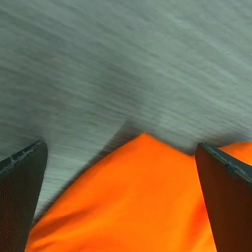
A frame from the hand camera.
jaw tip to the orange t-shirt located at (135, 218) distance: 70 mm
